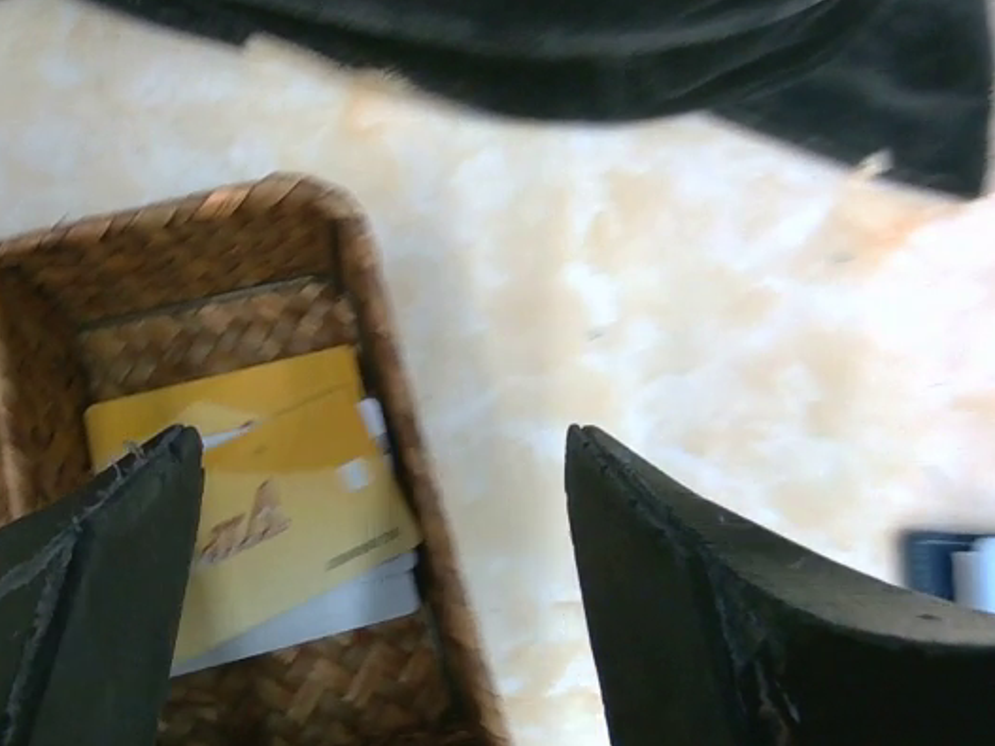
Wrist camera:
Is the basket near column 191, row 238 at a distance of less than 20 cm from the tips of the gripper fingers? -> yes
